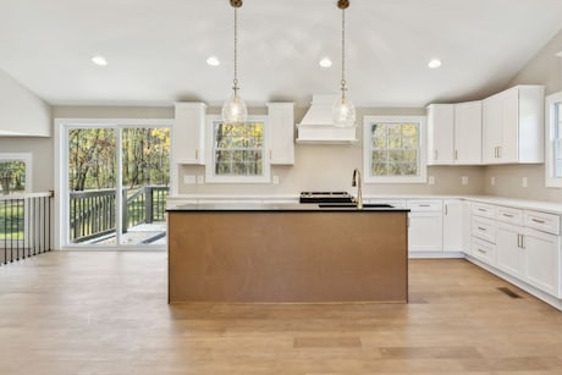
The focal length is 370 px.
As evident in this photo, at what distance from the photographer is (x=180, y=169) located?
5.98m

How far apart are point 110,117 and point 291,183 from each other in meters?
3.02

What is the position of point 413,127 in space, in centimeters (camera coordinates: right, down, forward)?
(215, -97, 577)

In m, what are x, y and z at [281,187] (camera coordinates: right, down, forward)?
(0.03, -0.01, 5.90)

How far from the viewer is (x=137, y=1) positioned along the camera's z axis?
369cm

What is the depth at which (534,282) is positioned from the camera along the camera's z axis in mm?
3468

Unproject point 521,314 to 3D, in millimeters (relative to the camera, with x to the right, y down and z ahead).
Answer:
(2106, 1109, 3113)

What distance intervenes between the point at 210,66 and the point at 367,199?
280cm

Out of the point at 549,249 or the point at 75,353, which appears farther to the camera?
the point at 549,249

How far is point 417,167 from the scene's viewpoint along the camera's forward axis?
18.9 ft

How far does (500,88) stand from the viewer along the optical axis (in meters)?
5.07

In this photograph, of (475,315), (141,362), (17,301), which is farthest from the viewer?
(17,301)

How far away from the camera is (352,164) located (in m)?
5.79

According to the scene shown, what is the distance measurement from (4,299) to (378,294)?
359cm

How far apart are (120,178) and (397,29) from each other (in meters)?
4.67

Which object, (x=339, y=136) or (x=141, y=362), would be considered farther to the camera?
(x=339, y=136)

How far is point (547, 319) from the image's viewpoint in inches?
118

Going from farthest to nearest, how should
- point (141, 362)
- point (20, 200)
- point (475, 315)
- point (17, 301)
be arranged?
1. point (20, 200)
2. point (17, 301)
3. point (475, 315)
4. point (141, 362)

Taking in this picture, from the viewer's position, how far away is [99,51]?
15.1 ft

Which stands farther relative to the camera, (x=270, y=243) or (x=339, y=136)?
(x=339, y=136)

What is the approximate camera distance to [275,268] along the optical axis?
3.60 m

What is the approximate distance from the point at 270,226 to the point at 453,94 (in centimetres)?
360

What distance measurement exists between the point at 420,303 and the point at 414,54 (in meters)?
2.91
